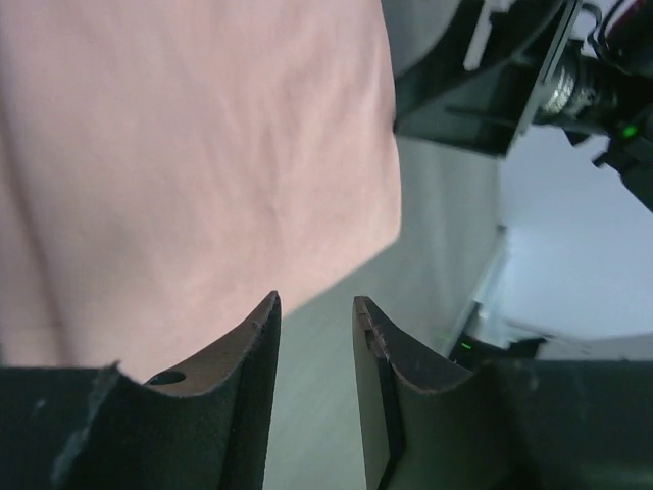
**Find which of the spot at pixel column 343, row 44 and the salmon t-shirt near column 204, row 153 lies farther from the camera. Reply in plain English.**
Comparing the spot at pixel column 343, row 44 with the salmon t-shirt near column 204, row 153, the object at greater depth is the spot at pixel column 343, row 44.

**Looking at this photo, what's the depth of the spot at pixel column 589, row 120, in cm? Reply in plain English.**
Along the camera's viewing axis, the spot at pixel column 589, row 120 is 31.1 cm out.

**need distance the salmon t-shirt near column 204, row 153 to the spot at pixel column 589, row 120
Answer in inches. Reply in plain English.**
The 3D distance between the salmon t-shirt near column 204, row 153 and the spot at pixel column 589, row 120 comes to 11.5 in.

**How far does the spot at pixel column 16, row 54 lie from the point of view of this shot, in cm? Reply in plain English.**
The spot at pixel column 16, row 54 sits 14.3 cm from the camera.

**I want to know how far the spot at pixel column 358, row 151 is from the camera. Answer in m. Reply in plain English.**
The range from the camera to the spot at pixel column 358, row 151 is 0.260 m.

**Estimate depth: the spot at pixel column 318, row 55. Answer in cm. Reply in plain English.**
In this image, the depth of the spot at pixel column 318, row 55 is roughly 23.2 cm.

